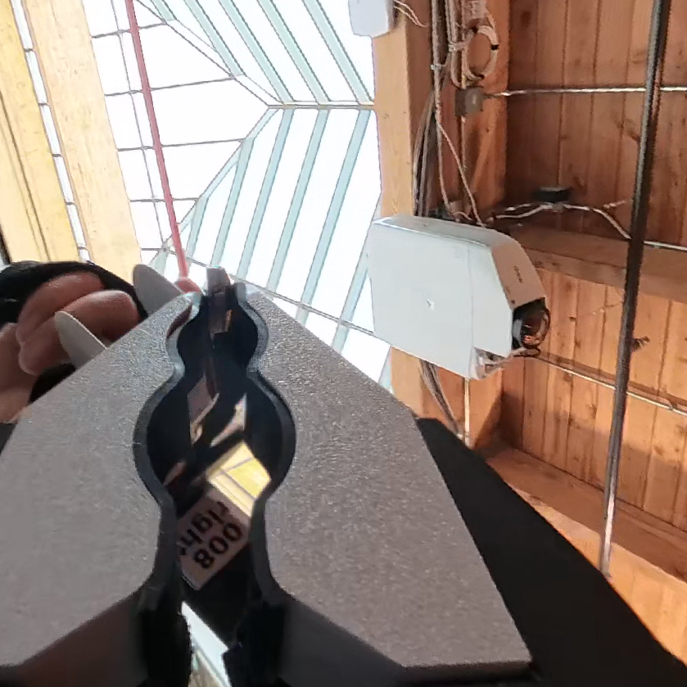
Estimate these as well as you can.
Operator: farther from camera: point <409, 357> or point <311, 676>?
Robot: point <409, 357>
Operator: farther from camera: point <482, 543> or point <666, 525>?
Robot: point <666, 525>
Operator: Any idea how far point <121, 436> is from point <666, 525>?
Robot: about 141.3 inches
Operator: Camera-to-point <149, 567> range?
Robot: about 2.8 inches
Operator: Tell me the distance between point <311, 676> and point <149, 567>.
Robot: about 0.8 inches
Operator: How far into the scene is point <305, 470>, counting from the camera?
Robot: about 3.4 inches
